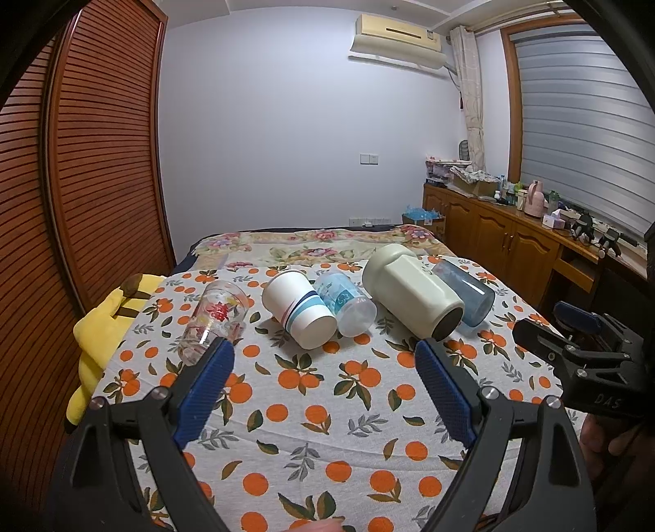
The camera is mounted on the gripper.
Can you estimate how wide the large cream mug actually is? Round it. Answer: about 7 centimeters
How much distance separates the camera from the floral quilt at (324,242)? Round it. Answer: about 135 centimeters
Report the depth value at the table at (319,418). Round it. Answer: about 20 centimeters
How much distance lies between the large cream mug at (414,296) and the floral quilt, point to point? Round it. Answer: about 109 centimeters
